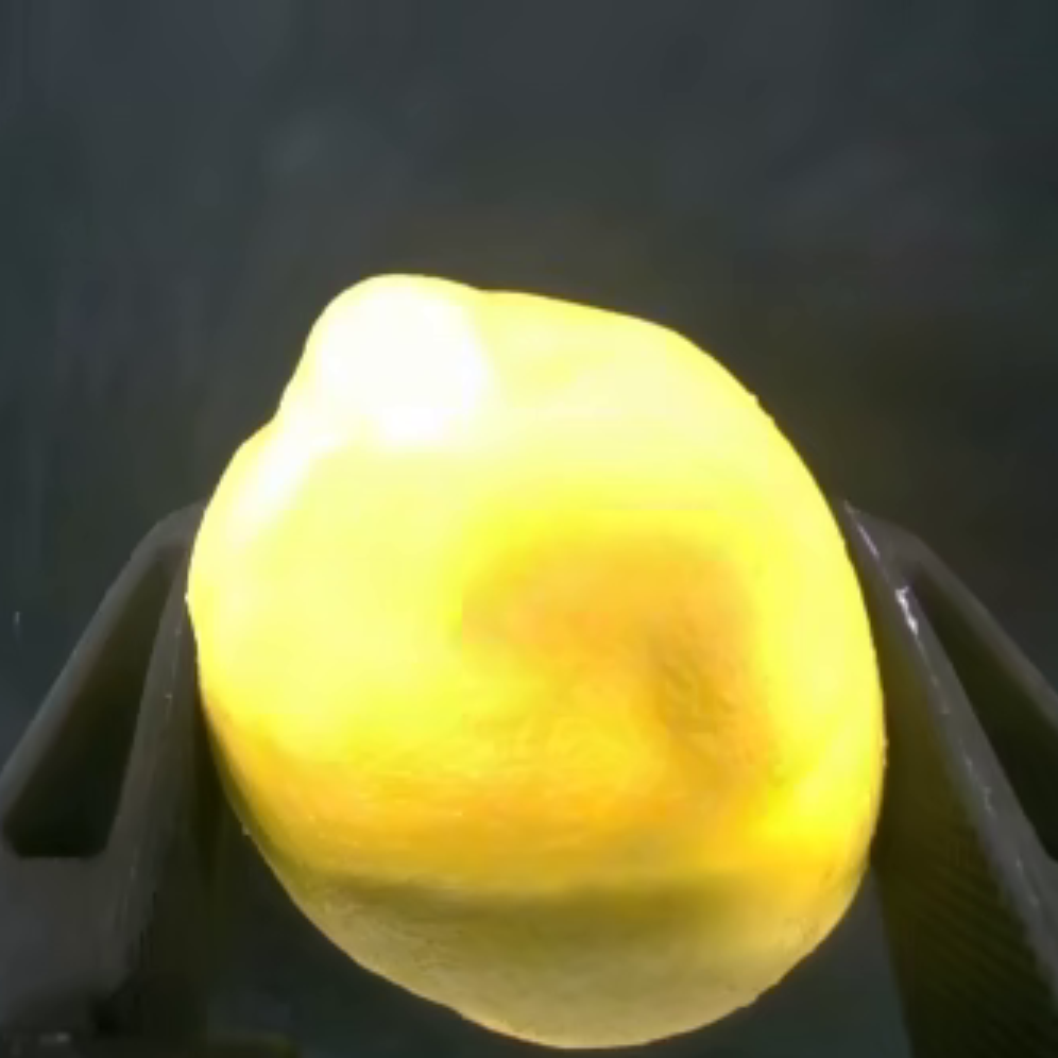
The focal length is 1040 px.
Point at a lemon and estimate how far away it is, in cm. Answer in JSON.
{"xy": [543, 673], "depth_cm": 8.4}
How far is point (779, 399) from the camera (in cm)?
16.0
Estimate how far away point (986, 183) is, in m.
0.146
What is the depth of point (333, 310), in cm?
9.8
